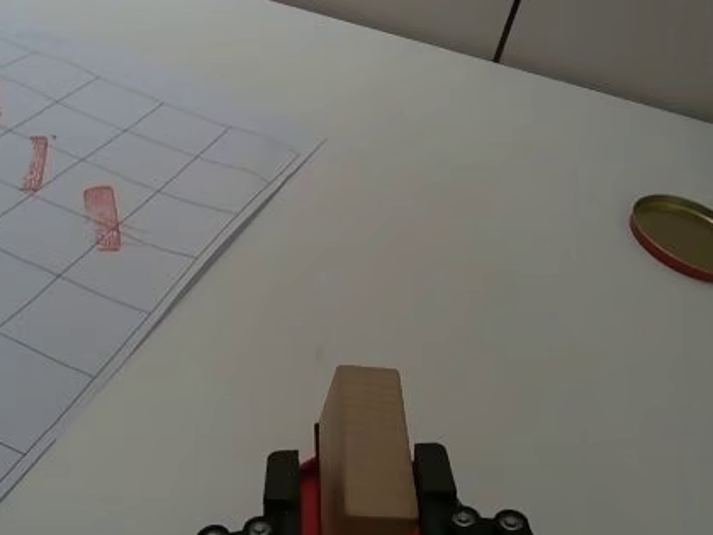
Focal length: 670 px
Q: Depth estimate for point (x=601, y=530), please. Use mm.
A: Close to 210 millimetres.
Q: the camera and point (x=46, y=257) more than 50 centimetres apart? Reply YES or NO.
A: NO
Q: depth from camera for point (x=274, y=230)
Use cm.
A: 28.4 centimetres, roughly.
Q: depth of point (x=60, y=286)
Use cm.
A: Close to 23.9 centimetres.
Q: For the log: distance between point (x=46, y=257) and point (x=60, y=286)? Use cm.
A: 1.6 centimetres or so.
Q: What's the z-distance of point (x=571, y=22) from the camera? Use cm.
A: 43.8 centimetres or so.
